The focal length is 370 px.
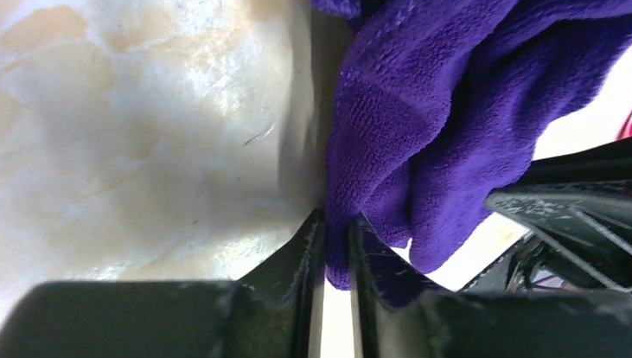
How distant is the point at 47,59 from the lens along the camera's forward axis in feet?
0.251

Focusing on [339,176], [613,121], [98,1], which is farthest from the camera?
[613,121]

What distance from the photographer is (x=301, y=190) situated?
0.462 feet

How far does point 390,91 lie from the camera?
0.102m

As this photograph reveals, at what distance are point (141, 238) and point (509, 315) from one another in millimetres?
102

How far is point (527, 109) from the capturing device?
112 millimetres

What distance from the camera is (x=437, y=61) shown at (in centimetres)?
9.6

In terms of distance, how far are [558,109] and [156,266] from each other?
0.432 feet

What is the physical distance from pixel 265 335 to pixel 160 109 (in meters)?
0.075

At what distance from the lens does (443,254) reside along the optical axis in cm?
17.1

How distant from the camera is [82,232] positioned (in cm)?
9.8

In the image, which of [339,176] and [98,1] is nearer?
[98,1]

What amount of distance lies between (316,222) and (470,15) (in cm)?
7.7

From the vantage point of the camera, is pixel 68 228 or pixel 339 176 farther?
pixel 339 176

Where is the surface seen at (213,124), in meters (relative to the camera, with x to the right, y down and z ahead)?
(-0.028, -0.015, 0.106)

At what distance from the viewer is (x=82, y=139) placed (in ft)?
0.287

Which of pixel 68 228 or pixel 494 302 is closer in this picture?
pixel 494 302

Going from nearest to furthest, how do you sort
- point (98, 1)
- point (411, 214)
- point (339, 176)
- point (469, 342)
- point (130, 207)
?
point (469, 342) → point (98, 1) → point (130, 207) → point (339, 176) → point (411, 214)

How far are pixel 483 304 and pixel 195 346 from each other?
0.080ft

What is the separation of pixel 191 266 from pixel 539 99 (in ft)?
0.400

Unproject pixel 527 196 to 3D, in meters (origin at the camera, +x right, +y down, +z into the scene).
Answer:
(0.092, 0.008, 0.156)

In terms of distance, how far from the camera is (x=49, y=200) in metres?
0.090

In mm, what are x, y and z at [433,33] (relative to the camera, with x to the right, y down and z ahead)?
(30, -37, 91)
